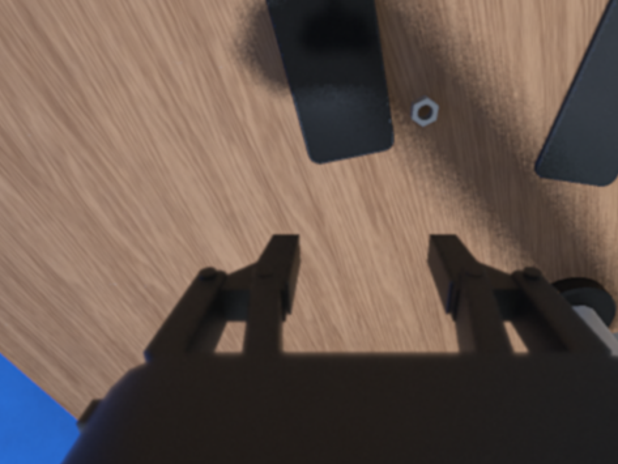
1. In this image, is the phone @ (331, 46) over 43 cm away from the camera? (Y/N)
N
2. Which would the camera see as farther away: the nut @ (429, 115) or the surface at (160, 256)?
the surface at (160, 256)
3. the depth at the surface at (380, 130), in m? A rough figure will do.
0.31 m
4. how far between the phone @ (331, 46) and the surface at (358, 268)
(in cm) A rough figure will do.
21 cm
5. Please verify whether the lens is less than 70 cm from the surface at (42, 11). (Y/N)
Y
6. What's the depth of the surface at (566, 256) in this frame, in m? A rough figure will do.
0.38 m
